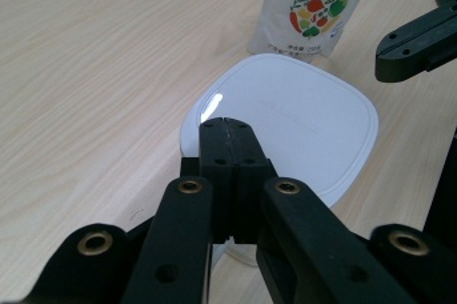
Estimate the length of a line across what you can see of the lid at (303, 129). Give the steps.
Physical size ≈ 6.8 cm
Edges: (204, 95), (369, 152)
Apparent size = √((369 − 204)² + (152 − 95)²) = 175 px
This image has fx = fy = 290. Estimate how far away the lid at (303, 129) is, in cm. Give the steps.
Distance = focal length × physical size ÷ apparent size = 290 × 6.8 ÷ 175 = 11.3 cm
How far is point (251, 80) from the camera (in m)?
0.133
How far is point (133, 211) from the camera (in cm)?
22.2
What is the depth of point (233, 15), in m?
0.378
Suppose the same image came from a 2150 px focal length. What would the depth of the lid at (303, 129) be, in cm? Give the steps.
Distance = focal length × physical size ÷ apparent size = 2150 × 6.8 ÷ 175 = 83.5 cm
